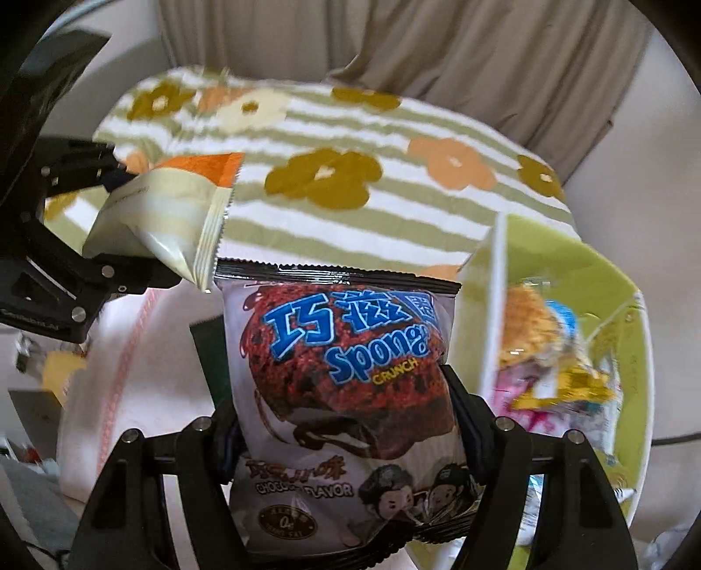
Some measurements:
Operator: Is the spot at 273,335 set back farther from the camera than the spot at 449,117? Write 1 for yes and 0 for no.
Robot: 0
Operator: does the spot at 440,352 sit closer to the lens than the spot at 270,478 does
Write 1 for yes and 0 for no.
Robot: 0
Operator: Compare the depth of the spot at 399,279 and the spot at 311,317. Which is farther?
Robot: the spot at 399,279
